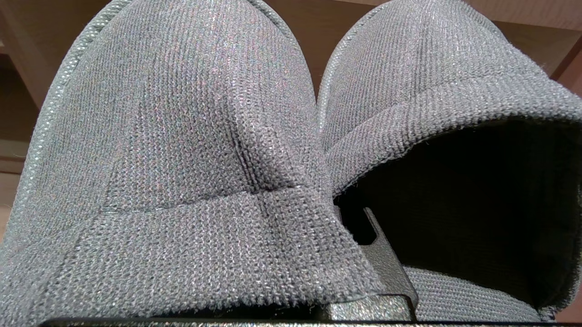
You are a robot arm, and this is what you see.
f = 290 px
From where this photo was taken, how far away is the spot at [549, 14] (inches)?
21.8 inches.
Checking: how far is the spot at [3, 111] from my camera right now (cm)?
101.2 centimeters.
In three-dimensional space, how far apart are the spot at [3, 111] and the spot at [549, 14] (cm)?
156.6 centimeters.
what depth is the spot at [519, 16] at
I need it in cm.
55.9 centimeters.
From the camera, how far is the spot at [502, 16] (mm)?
560 millimeters.
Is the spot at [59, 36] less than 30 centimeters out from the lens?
No.
